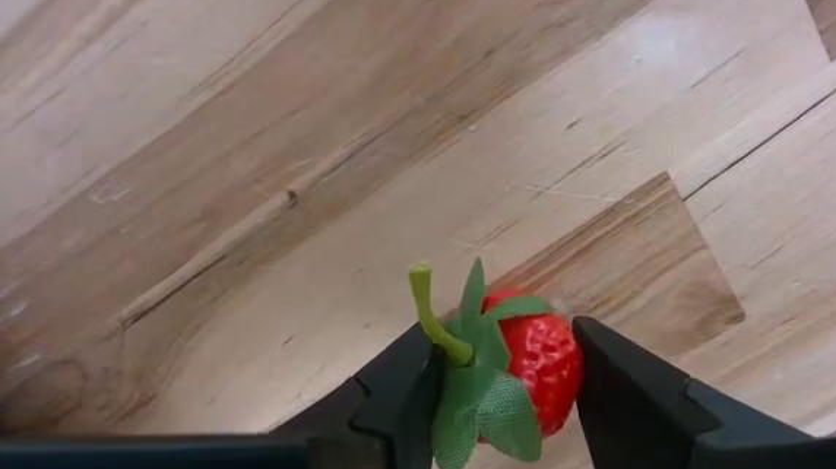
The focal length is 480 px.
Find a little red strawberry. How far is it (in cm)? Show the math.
Pixel: (547, 367)
Endpoints: (537, 315), (556, 432)
Span in the image = √((556 − 537)² + (432 − 315)²) = 119 px
Real span ≈ 2.2 cm
Distance = focal length × real span / span in the image = 480 × 2.2 / 119 = 8.9 cm
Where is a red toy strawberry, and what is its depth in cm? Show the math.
Pixel: (507, 344)
Endpoints: (445, 369), (579, 351)
Span in the image = √((579 − 445)² + (369 − 351)²) = 135 px
Real span ≈ 2.6 cm
Distance = focal length × real span / span in the image = 480 × 2.6 / 135 = 9.2 cm
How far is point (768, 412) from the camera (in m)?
0.12
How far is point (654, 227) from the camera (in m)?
0.11
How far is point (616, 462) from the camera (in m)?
0.08
